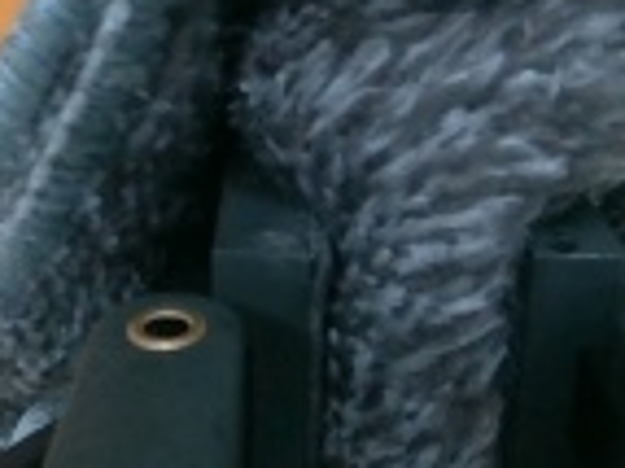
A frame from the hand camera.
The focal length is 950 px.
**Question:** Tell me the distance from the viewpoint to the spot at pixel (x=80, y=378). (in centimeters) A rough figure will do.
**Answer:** Estimated at 7 centimeters.

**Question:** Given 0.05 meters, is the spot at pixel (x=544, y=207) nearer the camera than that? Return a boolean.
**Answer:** False

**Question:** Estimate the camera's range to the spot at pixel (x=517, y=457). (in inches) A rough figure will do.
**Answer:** 3 inches, roughly.

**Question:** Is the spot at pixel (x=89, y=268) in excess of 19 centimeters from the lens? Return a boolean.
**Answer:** False

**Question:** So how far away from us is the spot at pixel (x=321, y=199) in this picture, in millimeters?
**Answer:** The camera is 77 millimeters from the spot at pixel (x=321, y=199).

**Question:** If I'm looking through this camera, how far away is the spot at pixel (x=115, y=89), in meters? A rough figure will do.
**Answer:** The spot at pixel (x=115, y=89) sits about 0.07 meters away.

